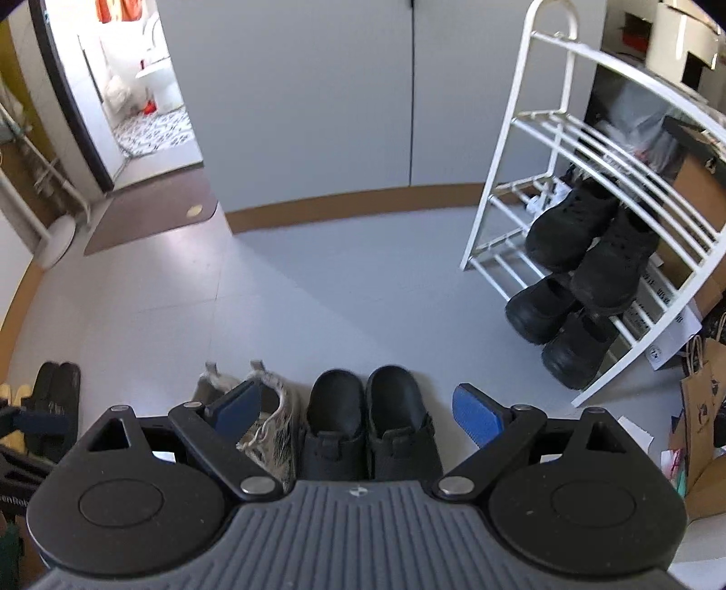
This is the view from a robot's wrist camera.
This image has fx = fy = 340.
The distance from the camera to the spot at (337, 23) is 0.47 meters.
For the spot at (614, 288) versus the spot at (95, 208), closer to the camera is the spot at (614, 288).
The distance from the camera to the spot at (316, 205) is 0.84 meters.
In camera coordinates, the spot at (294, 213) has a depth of 0.86 meters.
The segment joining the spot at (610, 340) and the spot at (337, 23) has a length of 0.80 meters.
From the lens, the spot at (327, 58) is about 0.53 meters away.
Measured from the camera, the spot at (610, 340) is 0.51 meters away.
